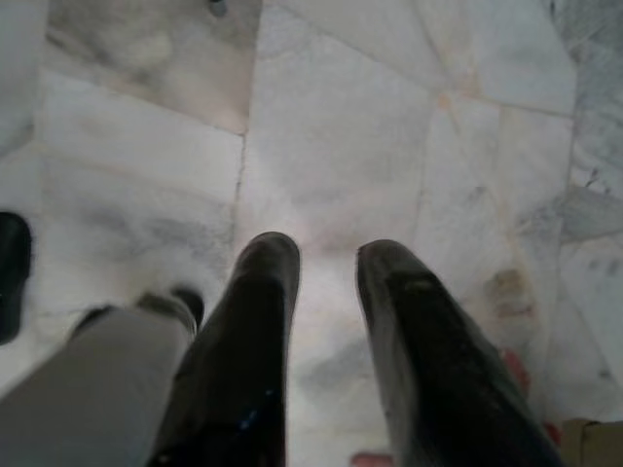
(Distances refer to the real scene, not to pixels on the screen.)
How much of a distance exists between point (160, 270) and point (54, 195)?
188mm

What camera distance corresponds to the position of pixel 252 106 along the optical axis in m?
0.622

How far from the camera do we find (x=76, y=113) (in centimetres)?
58.9

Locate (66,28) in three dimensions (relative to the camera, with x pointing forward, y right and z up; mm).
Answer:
(579, -358, 294)

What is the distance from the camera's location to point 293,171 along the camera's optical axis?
0.633m

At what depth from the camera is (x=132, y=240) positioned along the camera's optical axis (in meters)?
0.597

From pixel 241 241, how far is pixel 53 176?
0.292m

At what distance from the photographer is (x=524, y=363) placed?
709 mm

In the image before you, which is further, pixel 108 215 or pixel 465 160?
pixel 465 160

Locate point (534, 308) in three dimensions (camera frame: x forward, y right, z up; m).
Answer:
(0.710, 0.416, -0.150)

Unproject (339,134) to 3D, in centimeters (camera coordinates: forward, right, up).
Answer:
(64.5, 5.1, 15.3)

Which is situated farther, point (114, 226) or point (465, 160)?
point (465, 160)

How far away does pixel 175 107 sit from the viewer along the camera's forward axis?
60.6 centimetres

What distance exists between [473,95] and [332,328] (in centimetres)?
47.1

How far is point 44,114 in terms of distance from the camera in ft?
1.915

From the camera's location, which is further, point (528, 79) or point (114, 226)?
point (528, 79)

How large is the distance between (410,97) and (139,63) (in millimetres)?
437

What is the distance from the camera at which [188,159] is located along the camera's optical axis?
0.606 metres

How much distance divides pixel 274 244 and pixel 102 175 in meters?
0.584

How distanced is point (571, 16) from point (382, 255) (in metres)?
0.844

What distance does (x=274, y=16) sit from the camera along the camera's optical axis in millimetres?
613
